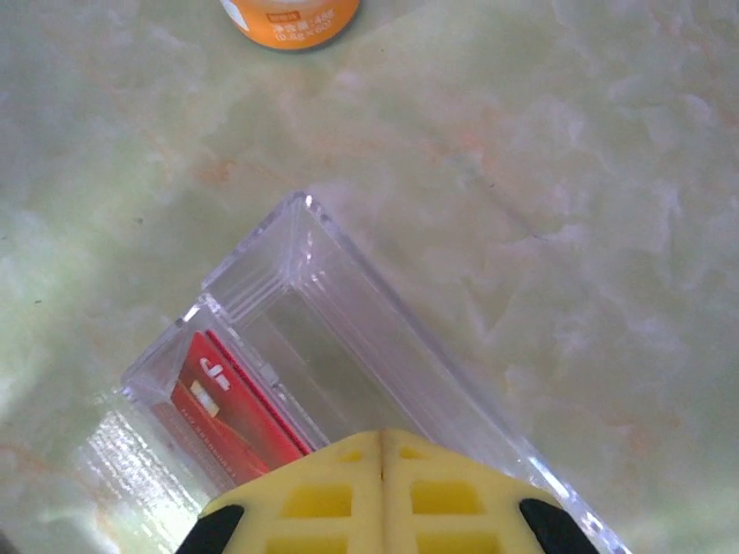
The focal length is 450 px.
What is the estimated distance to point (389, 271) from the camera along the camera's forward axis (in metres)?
0.16

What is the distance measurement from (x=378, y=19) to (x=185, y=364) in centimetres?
13.9

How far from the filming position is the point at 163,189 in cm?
16.5

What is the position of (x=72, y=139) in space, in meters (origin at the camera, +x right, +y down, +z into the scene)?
(-0.115, -0.053, 0.170)

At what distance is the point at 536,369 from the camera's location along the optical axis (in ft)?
0.49

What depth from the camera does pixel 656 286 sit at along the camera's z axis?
150 millimetres

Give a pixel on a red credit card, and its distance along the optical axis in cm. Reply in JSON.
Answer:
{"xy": [225, 404], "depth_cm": 11.7}

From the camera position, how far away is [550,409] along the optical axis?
0.484ft

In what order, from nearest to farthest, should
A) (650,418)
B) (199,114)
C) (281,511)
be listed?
(281,511) → (650,418) → (199,114)

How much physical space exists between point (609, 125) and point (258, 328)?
143mm

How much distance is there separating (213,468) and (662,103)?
200mm

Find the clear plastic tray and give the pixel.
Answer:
(300,289)

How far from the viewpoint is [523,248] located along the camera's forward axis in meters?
0.15

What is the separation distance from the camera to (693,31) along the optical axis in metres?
0.16

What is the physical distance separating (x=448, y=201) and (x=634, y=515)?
0.390ft

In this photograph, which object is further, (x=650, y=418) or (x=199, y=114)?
(x=199, y=114)

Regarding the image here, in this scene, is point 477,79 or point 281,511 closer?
point 281,511

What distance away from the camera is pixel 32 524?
154 mm

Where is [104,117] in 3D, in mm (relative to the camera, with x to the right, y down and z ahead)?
(-103, -61, 170)
